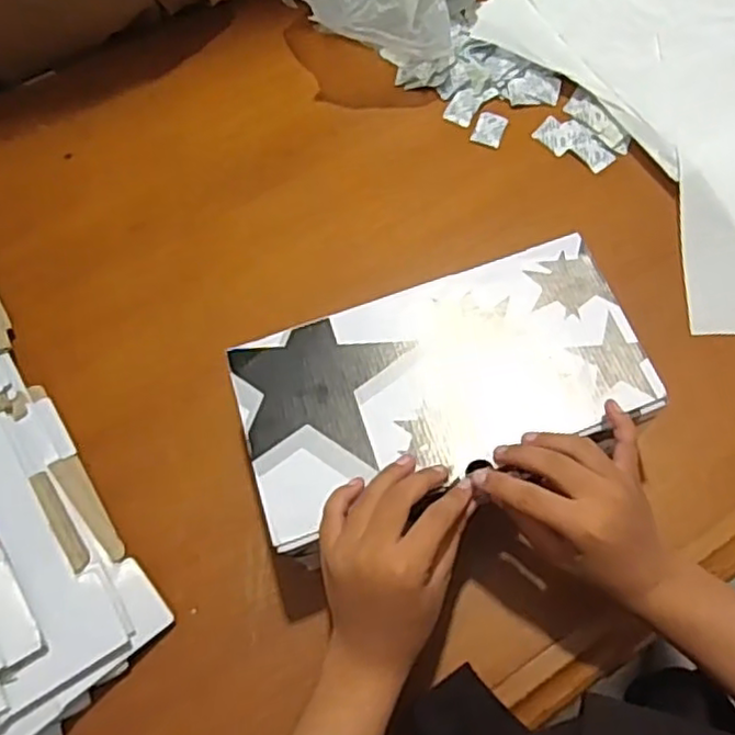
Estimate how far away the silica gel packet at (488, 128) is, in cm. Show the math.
Opposite edges: (495, 113), (483, 146)
Physical size ≈ 3.6 cm
Size in pixels = √((495 − 483)² + (146 − 113)²) = 35 px
Focal length ≈ 710 px
Depth = focal length × physical size / size in pixels = 710 × 3.6 / 35 = 73.0 cm
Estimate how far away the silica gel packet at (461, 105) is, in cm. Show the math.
Opposite edges: (475, 88), (453, 123)
Physical size ≈ 4.3 cm
Size in pixels = √((475 − 453)² + (123 − 88)²) = 41 px
Depth = focal length × physical size / size in pixels = 710 × 4.3 / 41 = 74.5 cm
